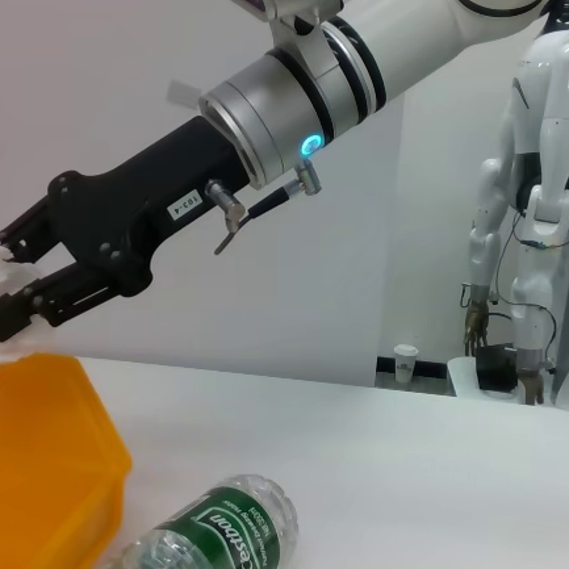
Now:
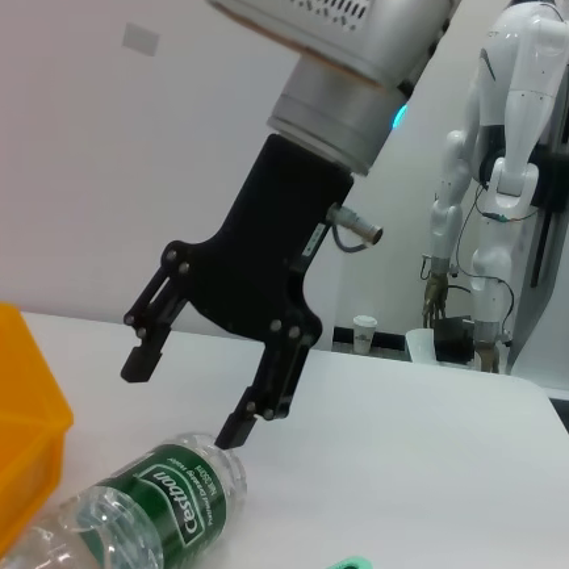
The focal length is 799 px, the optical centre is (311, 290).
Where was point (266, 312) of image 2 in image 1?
moved
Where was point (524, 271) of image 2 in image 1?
[566, 297]
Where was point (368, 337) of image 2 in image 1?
[409, 366]
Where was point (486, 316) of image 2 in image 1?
[529, 343]
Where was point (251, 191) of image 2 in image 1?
moved
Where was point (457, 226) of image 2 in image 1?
[496, 254]
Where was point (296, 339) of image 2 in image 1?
moved
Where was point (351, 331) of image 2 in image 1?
[392, 361]
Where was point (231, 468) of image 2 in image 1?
[283, 509]
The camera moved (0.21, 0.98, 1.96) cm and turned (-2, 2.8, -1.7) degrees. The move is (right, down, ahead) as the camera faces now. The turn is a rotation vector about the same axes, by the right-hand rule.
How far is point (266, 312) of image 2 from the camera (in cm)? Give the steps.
Match in image 1: it moved, so can't triangulate
Depth by eye ≈ 39.2 cm
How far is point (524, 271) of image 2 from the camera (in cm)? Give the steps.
Match in image 1: (566, 297)
Lens distortion: small
Corrected for the turn = (566, 297) rotated by (2, -2.8, 1.7) degrees = (524, 276)
Shift in y = 276 − 271 = 5 px, too small to triangulate
Depth by eye ≈ 197.8 cm
